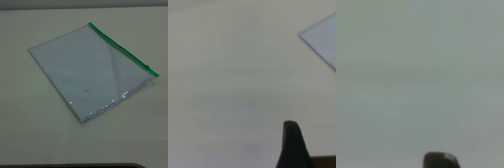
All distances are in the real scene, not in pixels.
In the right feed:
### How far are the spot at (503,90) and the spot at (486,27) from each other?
84 mm.

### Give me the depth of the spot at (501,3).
613 mm.

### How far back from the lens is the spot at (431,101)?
541 mm.

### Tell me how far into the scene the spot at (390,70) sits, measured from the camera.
556 mm.

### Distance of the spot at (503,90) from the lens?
554 mm.

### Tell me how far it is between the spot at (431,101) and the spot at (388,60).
68 mm.

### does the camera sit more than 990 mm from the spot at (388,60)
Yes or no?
No.

